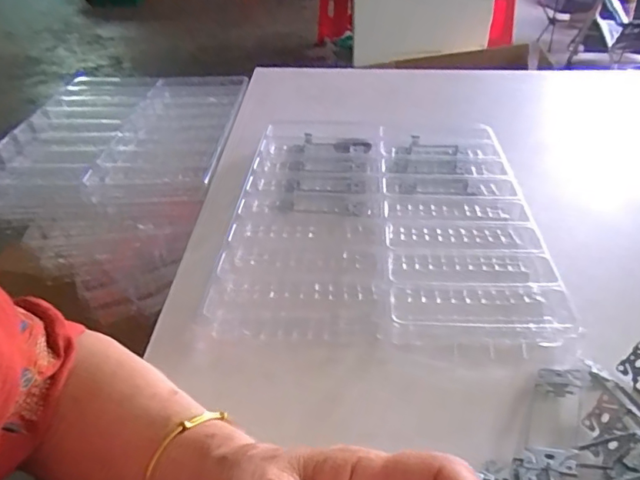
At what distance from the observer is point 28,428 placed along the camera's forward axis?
1.130 ft

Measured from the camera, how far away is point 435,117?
0.882m

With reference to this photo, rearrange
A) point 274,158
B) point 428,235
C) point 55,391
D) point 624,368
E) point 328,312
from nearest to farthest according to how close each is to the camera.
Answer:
1. point 55,391
2. point 624,368
3. point 328,312
4. point 428,235
5. point 274,158

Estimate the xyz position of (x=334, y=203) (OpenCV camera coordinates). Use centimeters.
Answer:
(1.9, -4.6, 64.0)

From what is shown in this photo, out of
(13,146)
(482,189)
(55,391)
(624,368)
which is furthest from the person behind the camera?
(13,146)

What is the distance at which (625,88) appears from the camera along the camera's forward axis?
92.0cm

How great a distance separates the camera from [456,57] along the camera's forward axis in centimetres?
183.6

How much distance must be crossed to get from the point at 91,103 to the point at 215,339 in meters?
0.664

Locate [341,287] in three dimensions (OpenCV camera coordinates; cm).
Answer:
(2.2, 4.8, 51.6)

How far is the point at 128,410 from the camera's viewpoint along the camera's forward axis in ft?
1.078

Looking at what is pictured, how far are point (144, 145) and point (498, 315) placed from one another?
0.630 meters

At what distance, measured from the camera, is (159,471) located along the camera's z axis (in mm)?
297

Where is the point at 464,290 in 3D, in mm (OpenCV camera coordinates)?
(141, 49, 486)

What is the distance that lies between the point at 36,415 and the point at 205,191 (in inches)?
15.96

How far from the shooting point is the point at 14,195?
0.737 m

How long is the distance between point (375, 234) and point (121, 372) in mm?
315

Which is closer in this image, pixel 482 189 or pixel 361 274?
pixel 361 274

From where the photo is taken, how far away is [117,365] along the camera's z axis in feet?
1.188

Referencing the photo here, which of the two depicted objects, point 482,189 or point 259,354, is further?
point 482,189

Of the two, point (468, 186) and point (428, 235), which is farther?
point (468, 186)

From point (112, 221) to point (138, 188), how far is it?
6.7 cm

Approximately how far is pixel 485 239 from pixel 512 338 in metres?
0.160

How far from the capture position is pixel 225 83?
0.977 meters
